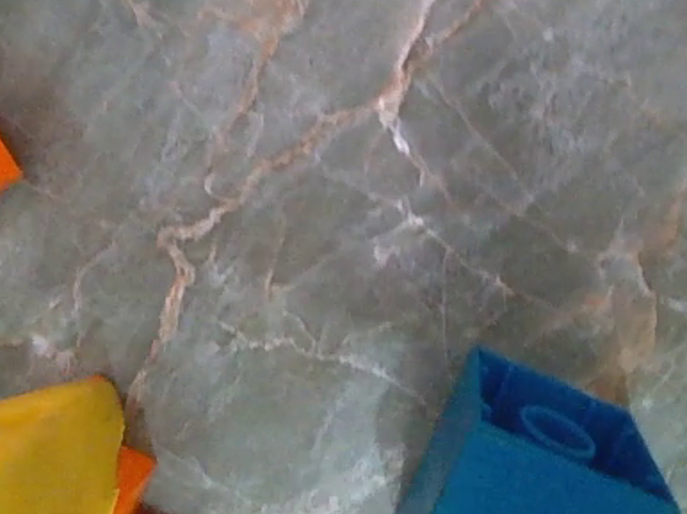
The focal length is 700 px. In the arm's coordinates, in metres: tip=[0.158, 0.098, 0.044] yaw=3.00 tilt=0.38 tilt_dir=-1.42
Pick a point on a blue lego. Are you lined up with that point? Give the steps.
Blue lego: at (540, 491)
Where the gripper would land: (438, 331)
Gap right in the picture ≈ 0.017 m
Gap up in the picture ≈ -0.012 m
Picture right, in the arm's axes = (cos(yaw), sin(yaw)) = (cos(3.00), sin(3.00)) = (-0.990, 0.141)
Picture up, in the arm's axes = (-sin(yaw), cos(yaw)) = (-0.141, -0.990)
Move = gap right * picture right + gap up * picture up = 0.017 * (-0.990, 0.141) + (-0.012) * (-0.141, -0.990) = (-0.015, 0.014) m
Target = tip + move = (0.158, 0.098) + (-0.015, 0.014) = (0.143, 0.112) m
Length of the move = sqrt((-0.015)^2 + 0.014^2) = 0.021 m
Lined up (within 0.02 m)? 0.021 >= 0.02, so no
